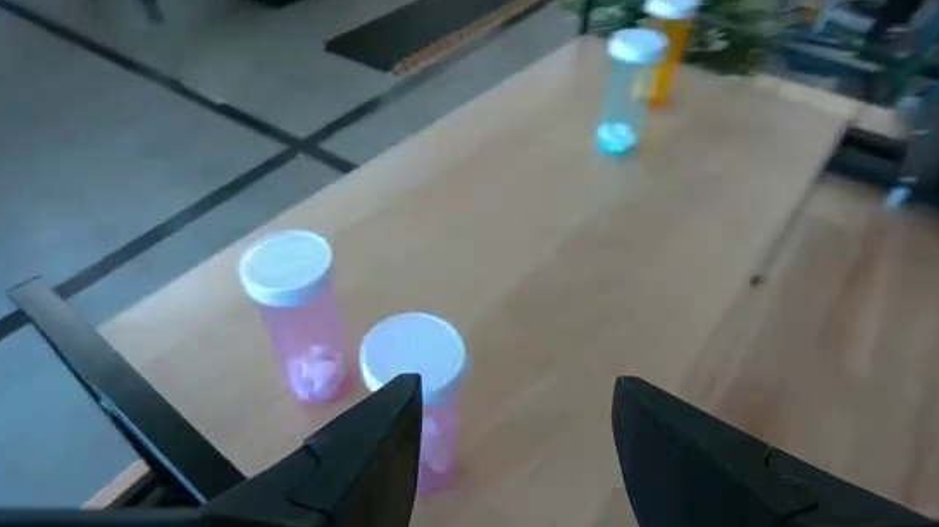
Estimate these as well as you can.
How far back from the lens is the white cap at pixel (410,343)? Measure in cm. 14.4 centimetres
How wide is the pink bottle at pixel (288,259), for grasping purposes? Measure in cm. 2.2 centimetres
camera to the pink bottle at pixel (288,259) distance pls
Measure in cm. 16.3 centimetres
